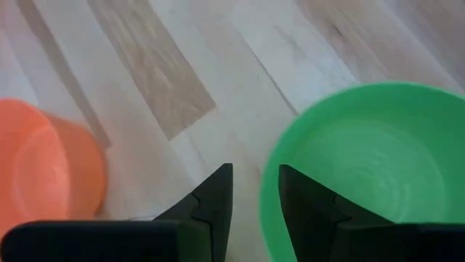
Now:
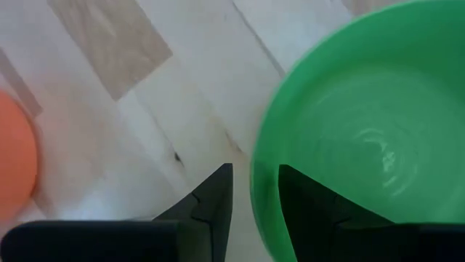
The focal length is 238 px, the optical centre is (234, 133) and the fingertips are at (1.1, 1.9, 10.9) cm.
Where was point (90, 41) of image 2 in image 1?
[153, 93]
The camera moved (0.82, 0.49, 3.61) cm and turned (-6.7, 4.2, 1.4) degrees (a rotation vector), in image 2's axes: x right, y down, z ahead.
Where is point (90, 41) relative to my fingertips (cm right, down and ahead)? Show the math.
In image 1: (153, 93)
Lens distortion: small
Without the rotation = (153, 93) rotated by (6.7, -4.2, -1.4) degrees = (129, 64)
Parallax in x = 129 - 90 = 39 px
Pixels from centre = 129 - 234 = -105 px
Depth = (focal length · move right - pixels from centre · move ahead) / parallax = (238 · 0.82 - (-105) · 3.61) / 39 = (195.16 - (-379.05)) / 39 = 574.21 / 39 = 14.7 cm
Right of the camera ≈ -9.0 cm
Down from the camera ≈ -5.8 cm
Offset = (right, down, depth) - fingertips = (-9.0, -5.8, 14.7) - (1.1, 1.9, 10.9) = (-10.1, -7.7, 3.8) cm
Is that point where the fingertips would close? no
